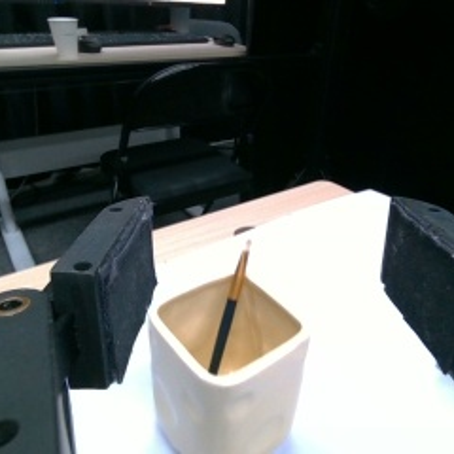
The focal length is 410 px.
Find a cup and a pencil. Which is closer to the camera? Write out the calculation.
Cup: at (224, 411), depth: about 22.4 cm
Pencil: at (235, 290), depth: about 28.7 cm
Compare the depths: 22.4 < 28.7
Closer: cup
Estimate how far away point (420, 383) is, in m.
0.361
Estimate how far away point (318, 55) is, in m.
1.441
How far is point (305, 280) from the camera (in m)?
0.476
